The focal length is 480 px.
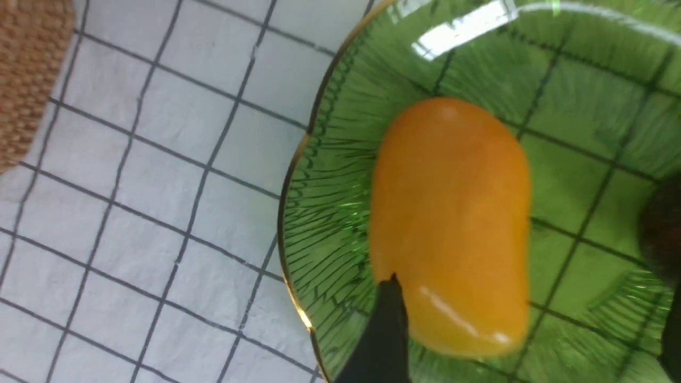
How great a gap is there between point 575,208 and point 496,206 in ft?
0.293

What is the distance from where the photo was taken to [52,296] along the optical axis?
0.911 feet

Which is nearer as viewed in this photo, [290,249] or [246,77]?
[290,249]

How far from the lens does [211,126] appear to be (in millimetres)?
263

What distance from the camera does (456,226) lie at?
0.175 meters

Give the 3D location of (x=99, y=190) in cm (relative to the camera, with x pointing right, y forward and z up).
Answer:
(-14.1, 27.1, 0.6)

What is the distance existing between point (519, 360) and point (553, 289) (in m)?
0.041

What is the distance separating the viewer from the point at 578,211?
0.245m

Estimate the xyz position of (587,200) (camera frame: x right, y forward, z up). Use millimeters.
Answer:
(119, 243, 0)

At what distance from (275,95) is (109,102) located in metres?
0.094

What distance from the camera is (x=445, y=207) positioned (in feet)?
0.582

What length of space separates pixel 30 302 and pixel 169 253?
0.089m

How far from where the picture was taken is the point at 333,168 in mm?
238

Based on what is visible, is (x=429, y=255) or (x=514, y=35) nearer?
(x=429, y=255)

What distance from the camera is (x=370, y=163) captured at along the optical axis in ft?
0.807

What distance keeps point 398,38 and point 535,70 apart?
7.2 cm

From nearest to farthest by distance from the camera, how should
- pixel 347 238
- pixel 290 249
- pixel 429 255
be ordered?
pixel 429 255 < pixel 290 249 < pixel 347 238

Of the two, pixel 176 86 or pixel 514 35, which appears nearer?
pixel 514 35

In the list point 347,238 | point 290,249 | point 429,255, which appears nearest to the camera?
point 429,255

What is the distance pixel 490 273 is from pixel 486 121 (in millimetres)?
61

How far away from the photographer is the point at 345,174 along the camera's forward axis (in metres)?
0.242

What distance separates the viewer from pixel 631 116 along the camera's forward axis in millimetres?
239

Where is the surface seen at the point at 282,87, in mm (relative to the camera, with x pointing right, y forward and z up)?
(-36, 258, 60)
